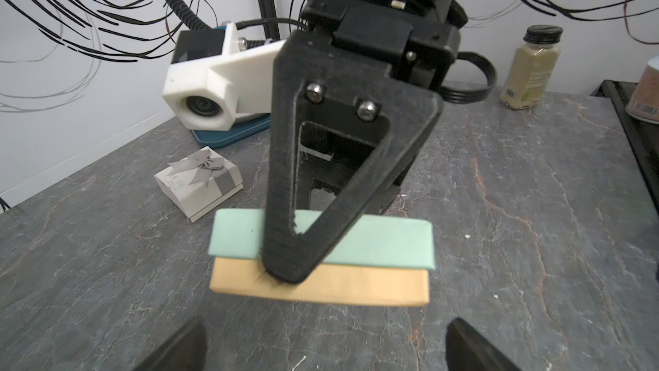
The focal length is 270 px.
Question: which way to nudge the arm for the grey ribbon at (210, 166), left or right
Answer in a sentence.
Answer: From the hand's current position, the grey ribbon at (210, 166) is to the left.

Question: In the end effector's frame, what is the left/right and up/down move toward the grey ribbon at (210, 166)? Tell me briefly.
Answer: Move 14.4 cm to the left and 5.0 cm down.

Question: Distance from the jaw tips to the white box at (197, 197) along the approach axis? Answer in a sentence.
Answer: Along where the gripper points, the separation between its tips and the white box at (197, 197) is 19.9 cm.

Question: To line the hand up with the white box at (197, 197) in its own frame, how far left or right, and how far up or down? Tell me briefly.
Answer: You'd move 15.0 cm to the left and 7.1 cm down.

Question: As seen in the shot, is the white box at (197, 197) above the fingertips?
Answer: Yes.

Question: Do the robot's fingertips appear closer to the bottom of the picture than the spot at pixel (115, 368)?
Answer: No.

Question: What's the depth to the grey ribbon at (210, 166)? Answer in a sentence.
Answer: The z-distance from the camera to the grey ribbon at (210, 166) is 32.7 cm.

